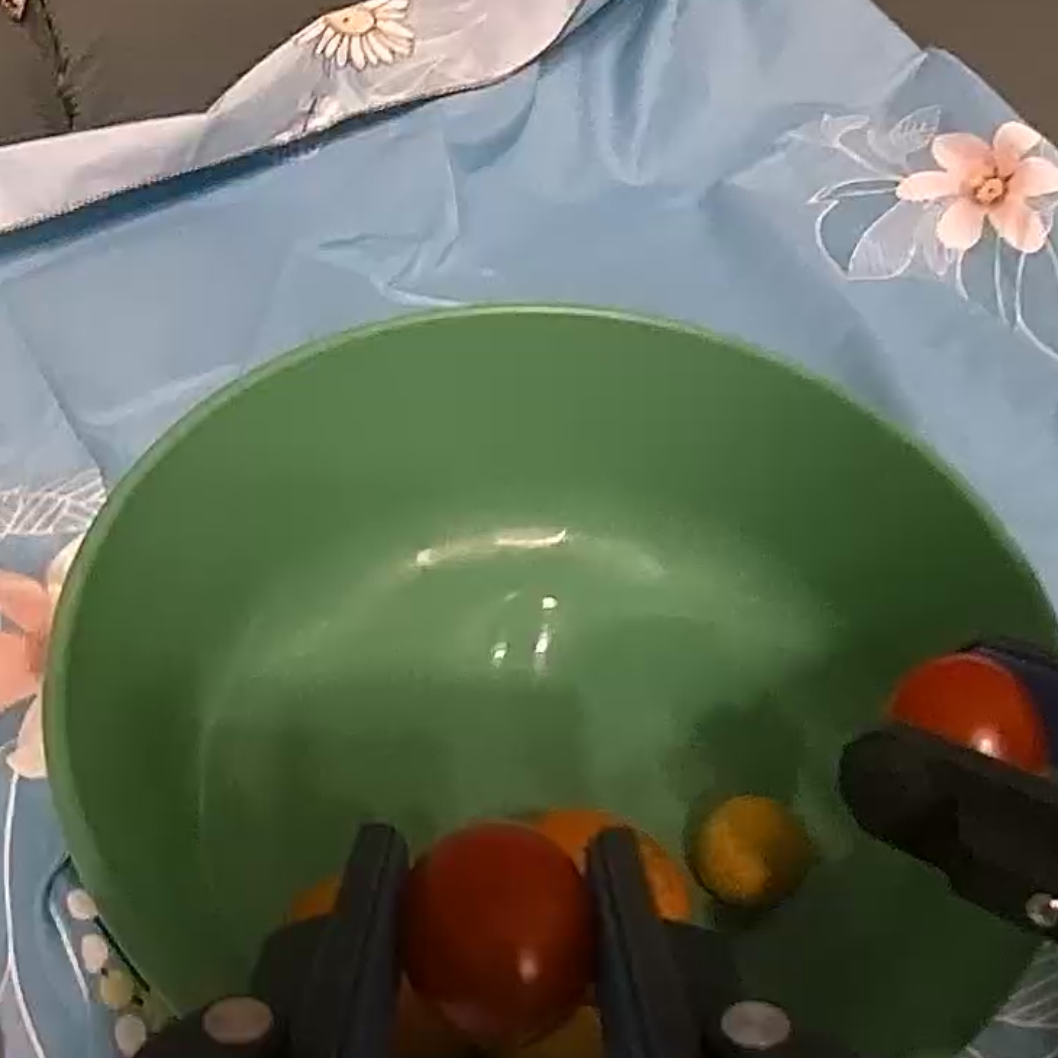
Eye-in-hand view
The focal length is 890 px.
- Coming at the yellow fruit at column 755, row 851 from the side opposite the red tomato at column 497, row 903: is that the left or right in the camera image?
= right
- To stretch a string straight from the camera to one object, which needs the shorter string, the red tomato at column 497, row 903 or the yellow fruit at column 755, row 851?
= the red tomato
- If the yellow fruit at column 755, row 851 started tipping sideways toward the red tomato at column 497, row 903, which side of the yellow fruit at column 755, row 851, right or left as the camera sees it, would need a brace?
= left
